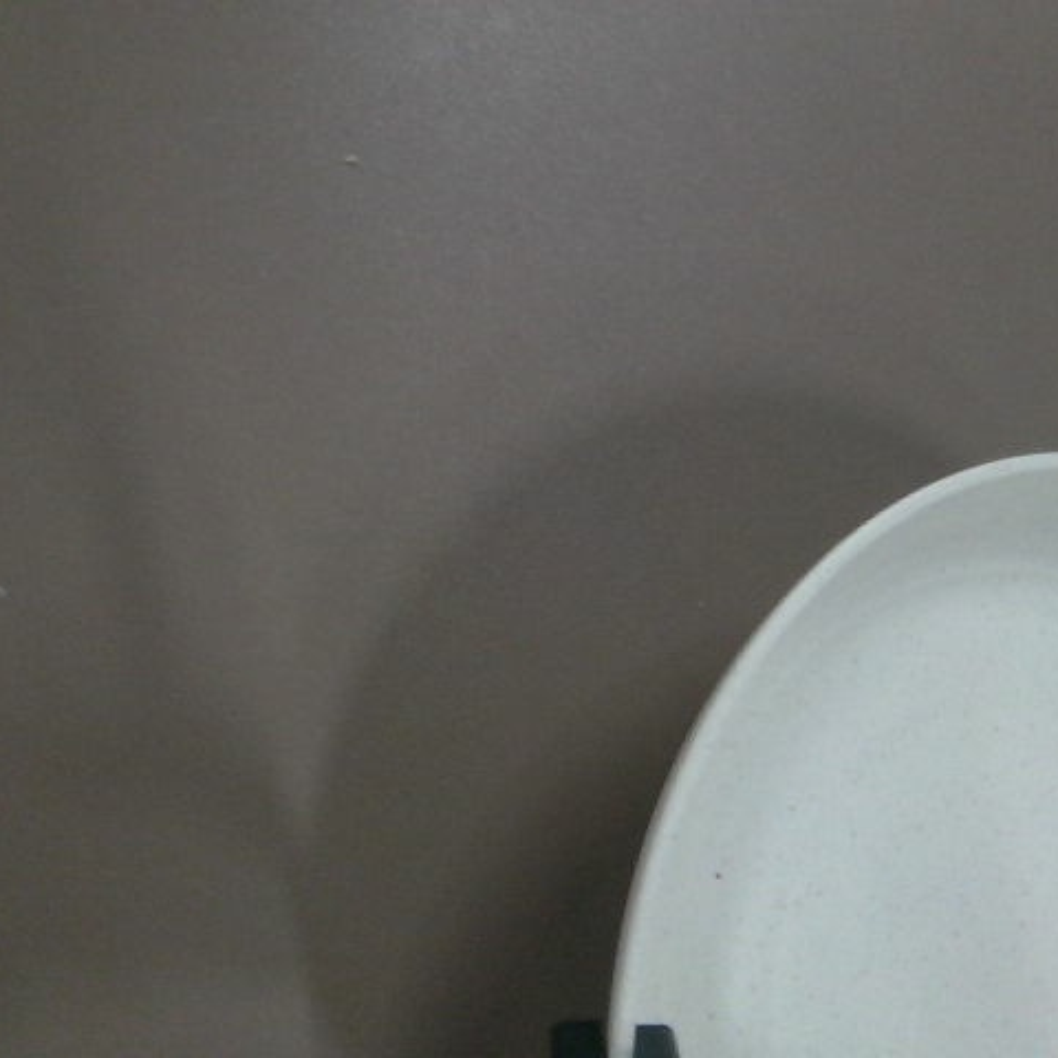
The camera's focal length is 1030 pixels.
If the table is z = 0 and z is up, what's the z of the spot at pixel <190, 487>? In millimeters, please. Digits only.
0
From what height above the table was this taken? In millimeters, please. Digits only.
187
